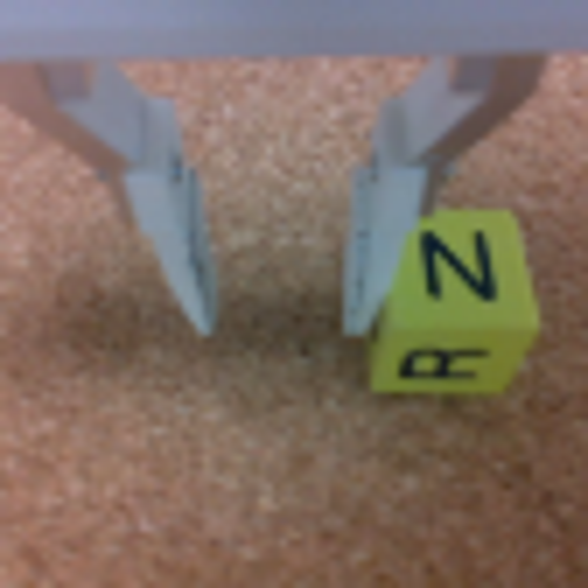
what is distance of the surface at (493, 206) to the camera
9.0 inches.
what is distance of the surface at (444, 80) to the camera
5.0 inches.
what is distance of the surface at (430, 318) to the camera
6.4 inches.
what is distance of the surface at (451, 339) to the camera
6.5 inches.
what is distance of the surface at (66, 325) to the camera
7.8 inches.
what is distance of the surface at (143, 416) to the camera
7.3 inches.
